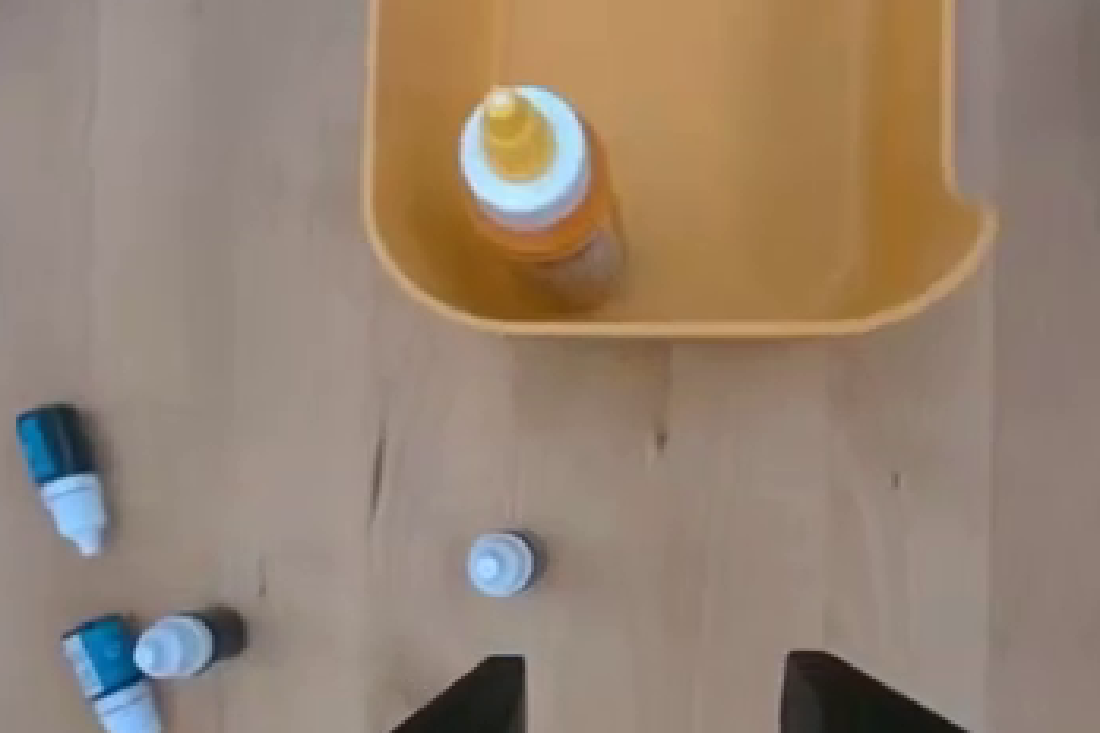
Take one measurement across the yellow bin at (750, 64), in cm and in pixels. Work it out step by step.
Real size ≈ 14.8 cm
Edge pixels: (365, 139), (949, 139)
Size in the image = 949 - 365 = 584 px
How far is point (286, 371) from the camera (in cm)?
33.0
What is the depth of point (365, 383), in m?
0.33
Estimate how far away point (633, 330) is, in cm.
26.0
